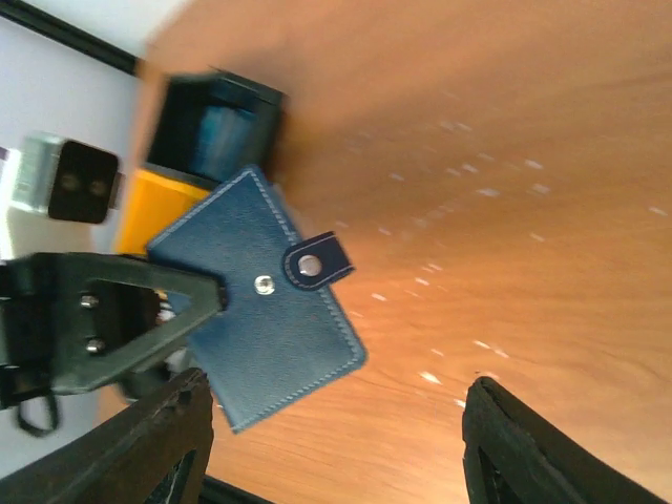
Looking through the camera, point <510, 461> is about 6.9 cm away.
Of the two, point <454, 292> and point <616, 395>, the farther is point <454, 292>.
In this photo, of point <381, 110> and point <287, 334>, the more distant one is point <381, 110>.
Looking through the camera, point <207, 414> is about 9.1 cm away.
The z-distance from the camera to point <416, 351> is 30.7 cm.
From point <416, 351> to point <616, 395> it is 12.6 cm.
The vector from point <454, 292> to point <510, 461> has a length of 23.2 cm.
